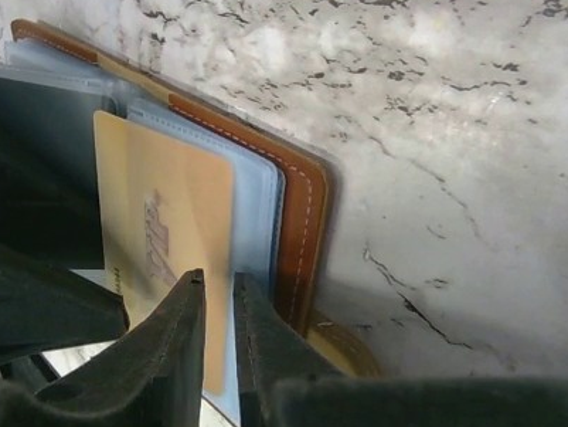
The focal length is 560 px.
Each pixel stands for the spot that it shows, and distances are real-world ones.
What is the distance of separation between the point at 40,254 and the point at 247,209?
9.2cm

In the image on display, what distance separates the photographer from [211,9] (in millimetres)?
139

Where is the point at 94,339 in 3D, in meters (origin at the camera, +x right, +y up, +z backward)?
(-0.057, -0.038, -0.161)

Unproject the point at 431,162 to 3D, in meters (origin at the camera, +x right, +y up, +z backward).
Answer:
(0.028, 0.010, -0.109)

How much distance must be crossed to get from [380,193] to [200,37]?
6.5 cm

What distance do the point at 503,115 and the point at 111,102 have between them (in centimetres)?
11.6

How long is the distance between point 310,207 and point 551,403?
0.099 metres

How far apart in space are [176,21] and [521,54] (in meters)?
0.094

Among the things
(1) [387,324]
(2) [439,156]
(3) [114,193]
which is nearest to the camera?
(2) [439,156]

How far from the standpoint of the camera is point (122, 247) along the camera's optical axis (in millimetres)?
183

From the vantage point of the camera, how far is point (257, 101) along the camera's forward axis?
13.8 centimetres

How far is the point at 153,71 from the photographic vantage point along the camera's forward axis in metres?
0.165

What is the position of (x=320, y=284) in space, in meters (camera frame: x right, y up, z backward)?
(0.009, -0.018, -0.141)

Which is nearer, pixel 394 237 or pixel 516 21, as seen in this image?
pixel 516 21

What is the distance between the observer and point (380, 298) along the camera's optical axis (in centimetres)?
12.9

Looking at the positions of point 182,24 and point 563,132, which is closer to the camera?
point 563,132

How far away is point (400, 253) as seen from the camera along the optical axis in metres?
0.121

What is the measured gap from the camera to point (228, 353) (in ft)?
0.549

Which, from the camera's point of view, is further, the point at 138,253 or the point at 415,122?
the point at 138,253

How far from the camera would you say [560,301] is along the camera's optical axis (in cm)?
10.0

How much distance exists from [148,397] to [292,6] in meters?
0.087

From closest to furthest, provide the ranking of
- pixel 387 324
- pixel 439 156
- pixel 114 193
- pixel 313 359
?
pixel 313 359 < pixel 439 156 < pixel 387 324 < pixel 114 193

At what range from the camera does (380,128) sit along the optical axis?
115mm
